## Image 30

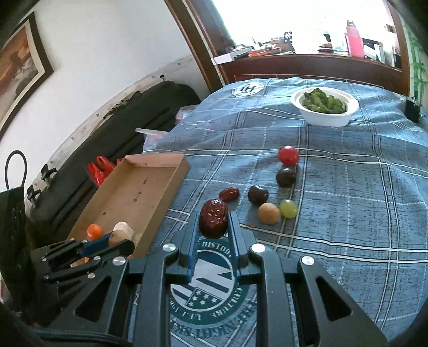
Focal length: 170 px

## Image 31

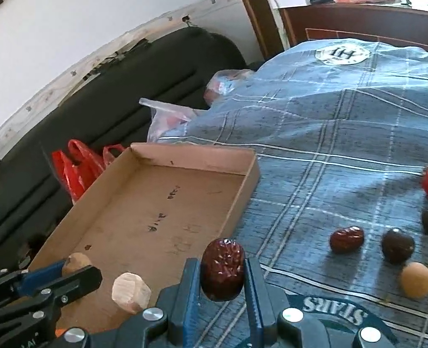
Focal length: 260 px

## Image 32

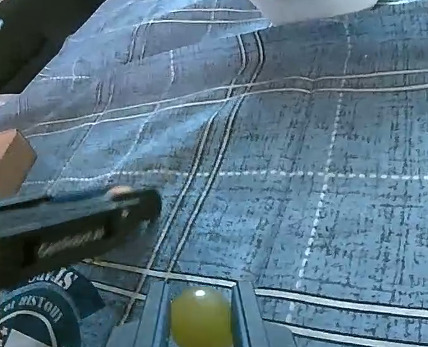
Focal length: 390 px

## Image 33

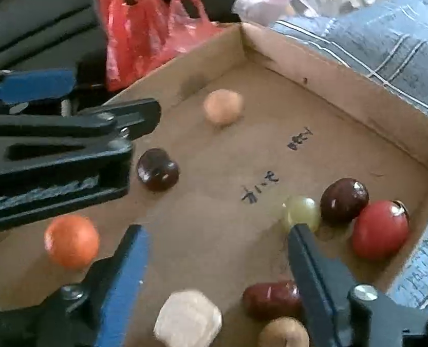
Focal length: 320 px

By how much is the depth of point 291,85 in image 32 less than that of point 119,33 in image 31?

900 mm

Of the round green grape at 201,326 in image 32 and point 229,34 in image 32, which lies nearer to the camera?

The round green grape at 201,326 in image 32

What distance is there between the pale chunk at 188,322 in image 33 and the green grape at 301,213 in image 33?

Approximately 84 mm

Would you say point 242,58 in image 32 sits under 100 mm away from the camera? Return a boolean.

False

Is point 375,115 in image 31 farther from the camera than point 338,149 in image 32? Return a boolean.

True

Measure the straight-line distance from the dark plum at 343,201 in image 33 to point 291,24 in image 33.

Approximately 229 mm

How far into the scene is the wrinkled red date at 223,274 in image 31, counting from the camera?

Approximately 112 mm

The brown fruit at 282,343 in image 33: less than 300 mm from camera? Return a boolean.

True

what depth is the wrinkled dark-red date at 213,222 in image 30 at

Approximately 116 mm

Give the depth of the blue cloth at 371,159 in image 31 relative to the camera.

Approximately 249 mm

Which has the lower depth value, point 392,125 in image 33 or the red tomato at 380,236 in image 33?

The red tomato at 380,236 in image 33

